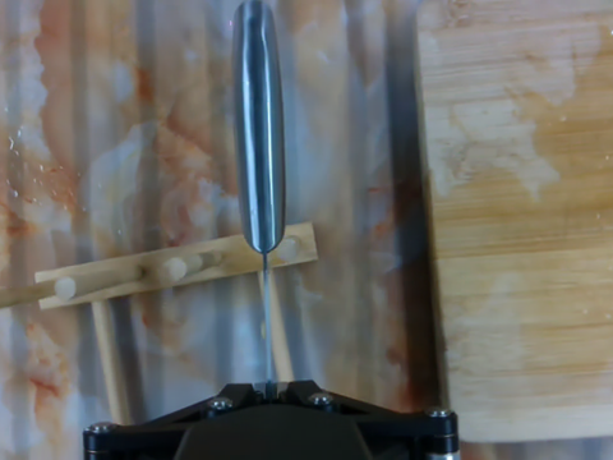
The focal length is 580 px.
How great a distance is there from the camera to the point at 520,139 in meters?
0.310

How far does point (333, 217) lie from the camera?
329mm

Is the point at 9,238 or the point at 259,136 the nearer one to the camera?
the point at 259,136

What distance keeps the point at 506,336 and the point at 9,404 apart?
0.283 meters

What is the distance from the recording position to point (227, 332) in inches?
12.95

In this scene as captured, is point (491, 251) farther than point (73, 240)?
No

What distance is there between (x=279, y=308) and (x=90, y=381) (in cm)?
11.8

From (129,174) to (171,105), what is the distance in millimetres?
47

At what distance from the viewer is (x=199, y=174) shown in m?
0.330

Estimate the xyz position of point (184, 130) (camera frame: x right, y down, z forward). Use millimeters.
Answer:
(-70, -57, 331)

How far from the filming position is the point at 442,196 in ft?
1.018

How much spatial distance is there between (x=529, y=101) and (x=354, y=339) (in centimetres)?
15.8

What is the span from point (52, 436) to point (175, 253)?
0.131 meters

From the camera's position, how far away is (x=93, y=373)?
329 millimetres

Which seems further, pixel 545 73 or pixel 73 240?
pixel 73 240

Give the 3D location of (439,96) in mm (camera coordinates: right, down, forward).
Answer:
(70, -71, 311)

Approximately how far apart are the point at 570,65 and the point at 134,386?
11.62 inches

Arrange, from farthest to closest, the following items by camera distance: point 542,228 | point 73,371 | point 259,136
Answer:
point 73,371, point 542,228, point 259,136

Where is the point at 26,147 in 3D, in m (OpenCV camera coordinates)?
(-0.165, -0.048, 0.332)

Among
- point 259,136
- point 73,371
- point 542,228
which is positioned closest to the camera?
point 259,136

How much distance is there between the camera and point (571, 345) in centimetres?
30.7

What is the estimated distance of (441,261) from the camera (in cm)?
31.0

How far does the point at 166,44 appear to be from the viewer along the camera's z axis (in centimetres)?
33.2
